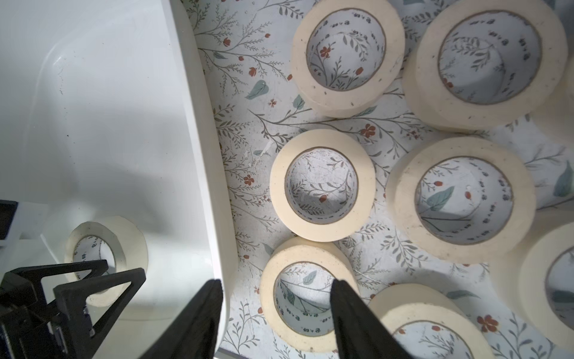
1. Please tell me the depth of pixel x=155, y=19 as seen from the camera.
The depth is 29.6 centimeters.
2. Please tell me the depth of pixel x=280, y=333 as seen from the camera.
The depth is 24.1 centimeters.
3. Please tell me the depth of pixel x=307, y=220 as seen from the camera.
The depth is 22.9 centimeters.
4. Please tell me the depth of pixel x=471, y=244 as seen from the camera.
The depth is 19.5 centimeters.
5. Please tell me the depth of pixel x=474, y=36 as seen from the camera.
The depth is 21.7 centimeters.
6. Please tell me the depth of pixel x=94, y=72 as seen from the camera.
The depth is 32.3 centimeters.
